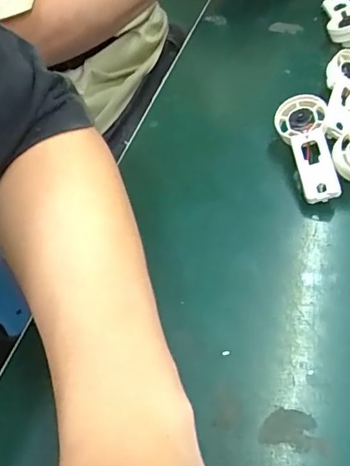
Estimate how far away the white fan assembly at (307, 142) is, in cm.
35.4
